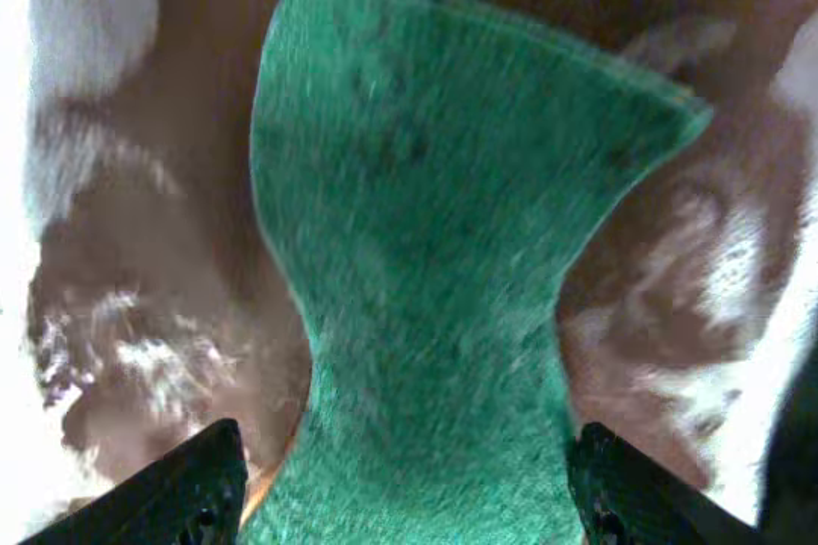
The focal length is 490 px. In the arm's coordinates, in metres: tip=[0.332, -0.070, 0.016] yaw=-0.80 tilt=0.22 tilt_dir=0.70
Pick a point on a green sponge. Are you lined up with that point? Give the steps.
Green sponge: at (429, 288)
Going straight down, the gripper lands at: (405, 422)
Error right in the picture: about 0.005 m
Error up in the picture: about 0.029 m
Picture right, in the arm's axes = (cos(yaw), sin(yaw)) = (cos(-0.80), sin(-0.80)) = (0.697, -0.717)
Picture up, in the arm's axes = (-sin(yaw), cos(yaw)) = (0.717, 0.697)
Move = error right * picture right + error up * picture up = 0.005 * (0.697, -0.717) + 0.029 * (0.717, 0.697) = (0.024, 0.017) m
New position = tip + move = (0.332, -0.070) + (0.024, 0.017) = (0.356, -0.053) m
Distance to move = sqrt(0.024^2 + 0.017^2) = 0.029 m
Lined up (within 0.02 m)? 0.029 >= 0.02, so no
